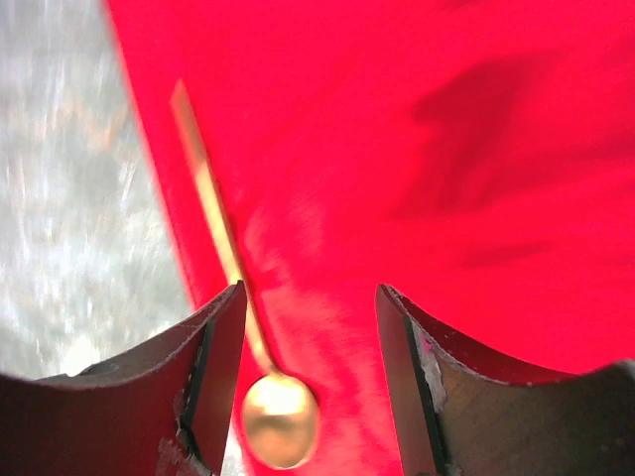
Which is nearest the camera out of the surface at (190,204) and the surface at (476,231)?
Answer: surface at (476,231)
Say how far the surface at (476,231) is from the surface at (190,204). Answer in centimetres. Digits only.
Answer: 14.7
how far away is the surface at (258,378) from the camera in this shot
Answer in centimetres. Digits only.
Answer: 23.8
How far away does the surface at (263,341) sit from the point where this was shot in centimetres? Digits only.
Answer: 22.8
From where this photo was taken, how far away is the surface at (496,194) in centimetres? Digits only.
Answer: 16.6
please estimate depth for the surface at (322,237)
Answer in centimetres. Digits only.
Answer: 19.6
